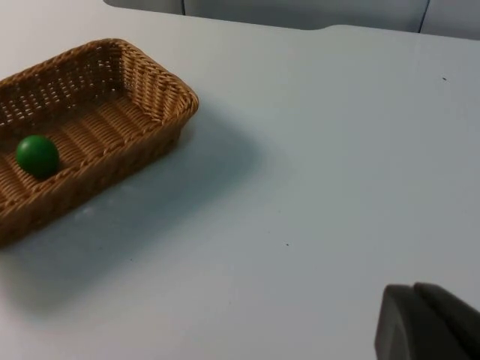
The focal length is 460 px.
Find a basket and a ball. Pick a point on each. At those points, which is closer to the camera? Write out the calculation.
Basket: at (161, 93), depth ≈ 54.5 cm
Ball: at (37, 155), depth ≈ 48.2 cm
Depths: 48.2 < 54.5
Closer: ball
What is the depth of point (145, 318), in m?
0.401
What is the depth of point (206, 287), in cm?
42.0
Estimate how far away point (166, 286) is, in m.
0.421
